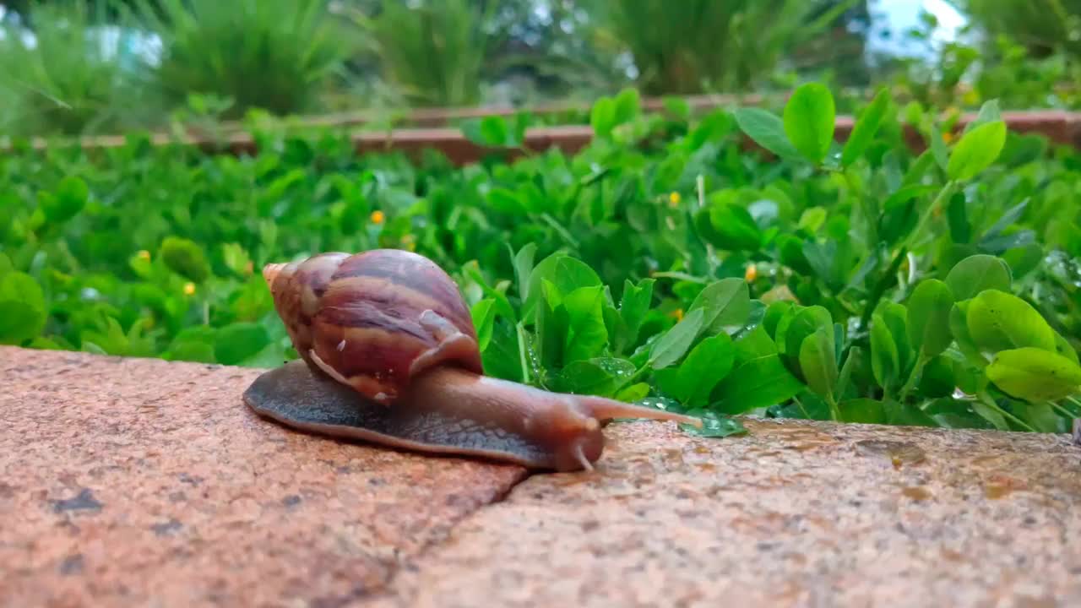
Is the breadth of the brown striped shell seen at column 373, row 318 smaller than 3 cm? no
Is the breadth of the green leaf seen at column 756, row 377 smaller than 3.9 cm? yes
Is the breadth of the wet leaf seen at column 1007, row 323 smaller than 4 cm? yes
